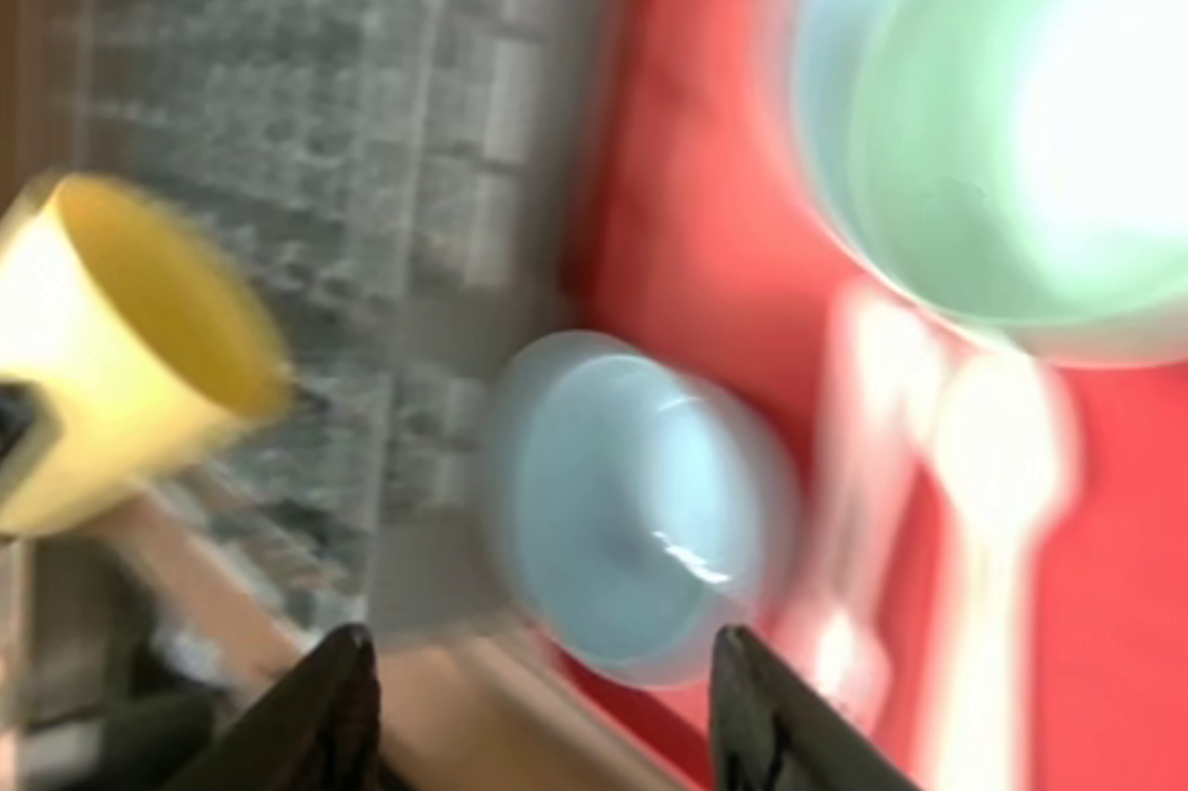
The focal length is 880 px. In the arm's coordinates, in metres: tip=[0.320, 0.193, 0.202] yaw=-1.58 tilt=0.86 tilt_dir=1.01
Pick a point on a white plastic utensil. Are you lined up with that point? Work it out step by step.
White plastic utensil: at (1003, 452)
Where the gripper would land if lowered vertically: (1076, 461)
Offset right in the image ≈ -0.018 m
Offset up in the image ≈ 0.002 m
Image right, in the arm's axes = (cos(yaw), sin(yaw)) = (cos(-1.58), sin(-1.58)) = (-0.009, -1.000)
Image up, in the arm's axes = (-sin(yaw), cos(yaw)) = (1.000, -0.009)
Move = offset right × image right + offset up × image up = -0.018 × (-0.009, -1.000) + 0.002 × (1.000, -0.009) = (0.002, 0.018) m
New position = tip + move = (0.320, 0.193) + (0.002, 0.018) = (0.322, 0.211) m
Distance to move = √(0.002² + 0.018²) = 0.018 m
Lined up (within 0.02 m)? 0.018 < 0.02, so yes
